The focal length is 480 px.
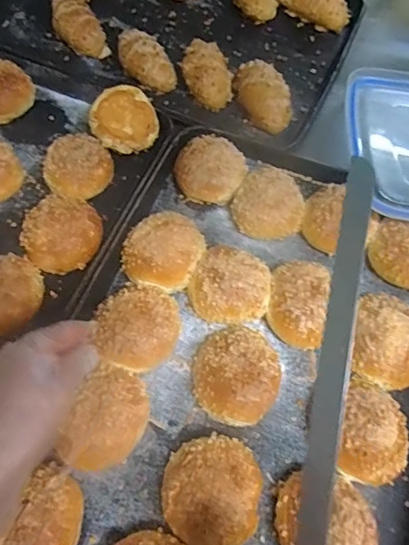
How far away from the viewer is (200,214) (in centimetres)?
62.0

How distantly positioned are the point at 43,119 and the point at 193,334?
0.392 metres

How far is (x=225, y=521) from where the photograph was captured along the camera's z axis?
420mm

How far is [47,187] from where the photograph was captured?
627 mm

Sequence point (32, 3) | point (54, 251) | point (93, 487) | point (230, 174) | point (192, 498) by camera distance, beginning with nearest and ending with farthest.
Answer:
point (192, 498) < point (93, 487) < point (54, 251) < point (230, 174) < point (32, 3)

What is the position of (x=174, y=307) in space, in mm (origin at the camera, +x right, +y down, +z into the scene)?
(-33, 38, 527)

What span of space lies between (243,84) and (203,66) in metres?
0.064

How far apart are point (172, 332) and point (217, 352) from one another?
52 millimetres

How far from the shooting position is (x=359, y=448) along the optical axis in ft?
1.504

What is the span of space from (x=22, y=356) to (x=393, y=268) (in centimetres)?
41.6

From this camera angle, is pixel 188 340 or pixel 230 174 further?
pixel 230 174

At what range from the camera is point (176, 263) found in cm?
53.8

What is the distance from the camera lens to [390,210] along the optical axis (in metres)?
0.580

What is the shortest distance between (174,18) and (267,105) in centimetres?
27.3

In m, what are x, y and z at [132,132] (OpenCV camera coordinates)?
(-0.096, -0.186, 0.634)

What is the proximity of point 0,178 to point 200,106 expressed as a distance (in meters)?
0.305

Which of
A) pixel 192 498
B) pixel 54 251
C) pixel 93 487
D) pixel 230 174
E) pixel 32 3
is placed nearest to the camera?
pixel 192 498

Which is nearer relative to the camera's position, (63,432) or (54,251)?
(63,432)

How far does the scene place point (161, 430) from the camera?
496mm

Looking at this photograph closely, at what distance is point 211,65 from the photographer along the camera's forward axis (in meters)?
0.688

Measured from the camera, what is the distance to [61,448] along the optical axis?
445 millimetres

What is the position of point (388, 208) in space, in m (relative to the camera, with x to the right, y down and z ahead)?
(0.220, -0.077, 0.582)

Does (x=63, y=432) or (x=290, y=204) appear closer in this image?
(x=63, y=432)
